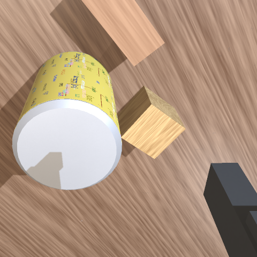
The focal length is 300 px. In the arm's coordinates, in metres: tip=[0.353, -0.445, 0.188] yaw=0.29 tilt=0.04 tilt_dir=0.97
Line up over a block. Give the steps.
Block: at (126, 27)
Where the gripper would land: (92, 25)
Gap right in the picture ≈ 0.026 m
Gap up in the picture ≈ 0.007 m
Picture right, in the arm's axes = (cos(yaw), sin(yaw)) = (cos(0.29), sin(0.29)) = (0.958, 0.286)
Picture up, in the arm's axes = (-sin(yaw), cos(yaw)) = (-0.286, 0.958)
Move = gap right × picture right + gap up × picture up = 0.026 × (0.958, 0.286) + 0.007 × (-0.286, 0.958) = (0.023, 0.014) m
New position = tip + move = (0.353, -0.445) + (0.023, 0.014) = (0.376, -0.431) m
Distance to move = √(0.023² + 0.014²) = 0.027 m
Lined up before the move (within 0.02 m)? 0.027 ≥ 0.02, so no
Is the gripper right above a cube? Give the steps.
Cube: at (149, 122)
Where the gripper would land: (92, 25)
Gap right in the picture ≈ 0.049 m
Gap up in the picture ≈ -0.076 m
Picture right, in the arm's axes = (cos(yaw), sin(yaw)) = (cos(0.29), sin(0.29)) = (0.958, 0.286)
Picture up, in the arm's axes = (-sin(yaw), cos(yaw)) = (-0.286, 0.958)
Move = gap right × picture right + gap up × picture up = 0.049 × (0.958, 0.286) + (-0.076) × (-0.286, 0.958) = (0.069, -0.059) m
New position = tip + move = (0.353, -0.445) + (0.069, -0.059) = (0.422, -0.504) m
Distance to move = √(0.069² + (-0.059)²) = 0.091 m
Lined up (within 0.02 m)? 0.091 ≥ 0.02, so no
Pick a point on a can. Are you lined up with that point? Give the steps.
Can: at (69, 124)
Where the gripper would land: (92, 25)
Gap right in the picture ≈ -0.016 m
Gap up in the picture ≈ -0.037 m
Picture right, in the arm's axes = (cos(yaw), sin(yaw)) = (cos(0.29), sin(0.29)) = (0.958, 0.286)
Picture up, in the arm's axes = (-sin(yaw), cos(yaw)) = (-0.286, 0.958)
Move = gap right × picture right + gap up × picture up = -0.016 × (0.958, 0.286) + (-0.037) × (-0.286, 0.958) = (-0.005, -0.040) m
New position = tip + move = (0.353, -0.445) + (-0.005, -0.040) = (0.348, -0.485) m
Distance to move = √((-0.005)² + (-0.040)²) = 0.040 m
Lined up (within 0.02 m)? 0.040 ≥ 0.02, so no
